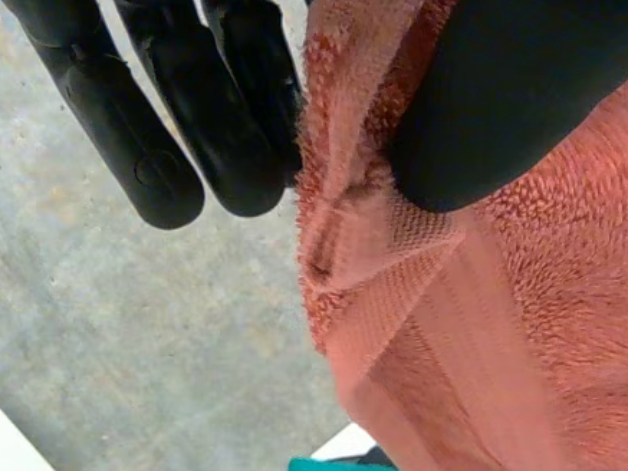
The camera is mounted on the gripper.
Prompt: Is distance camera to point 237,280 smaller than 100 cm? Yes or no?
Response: yes

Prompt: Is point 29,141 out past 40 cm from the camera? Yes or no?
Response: yes

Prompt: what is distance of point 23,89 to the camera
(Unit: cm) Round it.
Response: Close to 56 cm.

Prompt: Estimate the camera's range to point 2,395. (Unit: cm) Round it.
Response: 59 cm, roughly.

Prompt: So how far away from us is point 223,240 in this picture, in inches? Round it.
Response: Close to 25 in.

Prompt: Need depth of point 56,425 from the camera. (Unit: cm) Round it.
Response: Maybe 61 cm.

